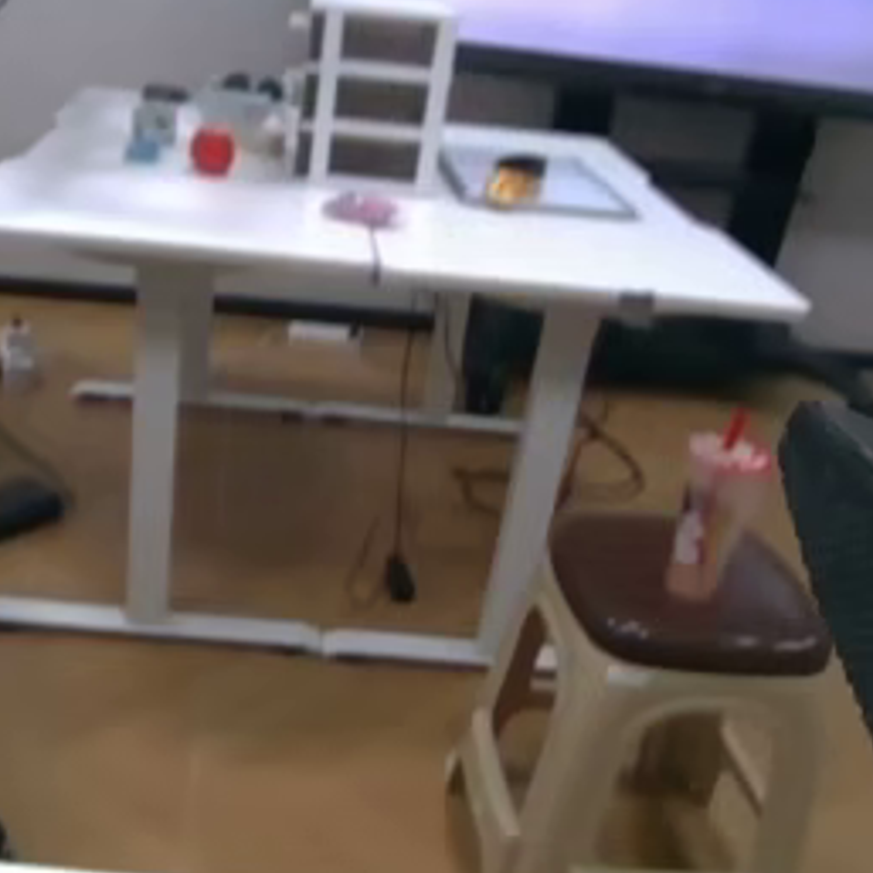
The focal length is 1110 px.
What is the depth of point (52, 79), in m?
3.041
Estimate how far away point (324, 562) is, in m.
2.139
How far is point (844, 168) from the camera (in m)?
3.103
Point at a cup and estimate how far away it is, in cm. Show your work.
Pixel: (732, 470)
Edge pixels: (705, 599), (734, 442)
Apparent size = √((734 − 705)² + (599 − 442)²) = 160 px
Physical size ≈ 18.5 cm
Distance = focal length × physical size / apparent size = 1110 × 18.5 / 160 = 128.3 cm
